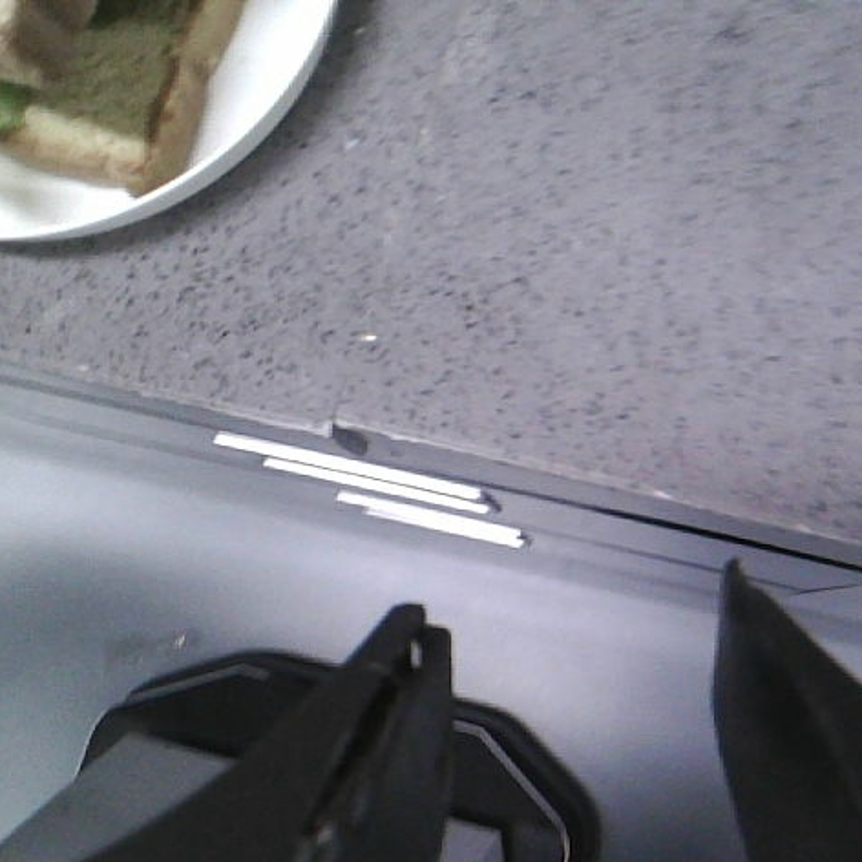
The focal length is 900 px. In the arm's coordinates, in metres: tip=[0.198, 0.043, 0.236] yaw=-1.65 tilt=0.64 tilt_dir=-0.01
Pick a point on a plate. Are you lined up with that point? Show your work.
Plate: pixel (276, 46)
Spot straight below the gripper: (628, 671)
Error right in the image ≈ -0.093 m
Error up in the image ≈ 0.183 m
Image right, in the arm's axes = (cos(yaw), sin(yaw)) = (cos(-1.65), sin(-1.65)) = (-0.079, -0.997)
Image up, in the arm's axes = (-sin(yaw), cos(yaw)) = (0.997, -0.079)
Move = error right · image right + error up · image up = -0.093 · (-0.079, -0.997) + 0.183 · (0.997, -0.079) = (0.190, 0.078) m
New position = tip + move = (0.198, 0.043) + (0.190, 0.078) = (0.388, 0.121) m
Length of the move = √(0.190² + 0.078²) = 0.205 m
Lined up (within 0.02 m)? 0.205 ≥ 0.02, so no
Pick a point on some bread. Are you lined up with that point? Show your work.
Bread: pixel (117, 123)
Spot straight below the gripper: (628, 671)
Error right in the image ≈ -0.132 m
Error up in the image ≈ 0.151 m
Image right, in the arm's axes = (cos(yaw), sin(yaw)) = (cos(-1.65), sin(-1.65)) = (-0.079, -0.997)
Image up, in the arm's axes = (-sin(yaw), cos(yaw)) = (0.997, -0.079)
Move = error right · image right + error up · image up = -0.132 · (-0.079, -0.997) + 0.151 · (0.997, -0.079) = (0.161, 0.120) m
New position = tip + move = (0.198, 0.043) + (0.161, 0.120) = (0.359, 0.163) m
Length of the move = √(0.161² + 0.120²) = 0.201 m
Lined up (within 0.02 m)? 0.201 ≥ 0.02, so no
